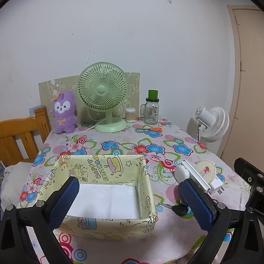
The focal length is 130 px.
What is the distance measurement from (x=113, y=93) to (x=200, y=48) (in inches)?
32.23

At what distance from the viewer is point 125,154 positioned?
1.414 ft

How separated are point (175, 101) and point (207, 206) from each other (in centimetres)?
86.1

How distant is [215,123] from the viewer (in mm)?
749

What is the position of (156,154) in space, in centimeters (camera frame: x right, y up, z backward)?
(8.7, -8.0, -42.8)

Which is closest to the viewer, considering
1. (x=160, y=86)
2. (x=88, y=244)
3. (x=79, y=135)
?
(x=88, y=244)

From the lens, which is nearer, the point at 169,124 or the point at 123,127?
the point at 123,127

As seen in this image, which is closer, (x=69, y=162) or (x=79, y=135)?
(x=69, y=162)

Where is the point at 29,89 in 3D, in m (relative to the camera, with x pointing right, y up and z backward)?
(-0.581, 0.263, -0.506)

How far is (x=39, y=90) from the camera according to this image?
0.54m

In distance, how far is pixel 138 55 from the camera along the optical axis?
0.63m

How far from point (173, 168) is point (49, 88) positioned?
713 millimetres

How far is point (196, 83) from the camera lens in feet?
2.71

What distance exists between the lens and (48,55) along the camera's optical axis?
0.47m

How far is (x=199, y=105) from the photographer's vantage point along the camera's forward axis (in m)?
0.92

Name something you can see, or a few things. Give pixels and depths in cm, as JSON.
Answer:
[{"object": "pale yellow fabric box", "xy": [108, 168], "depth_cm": 26.9}]

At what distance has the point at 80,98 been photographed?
493 mm

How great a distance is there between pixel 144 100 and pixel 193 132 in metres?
0.57
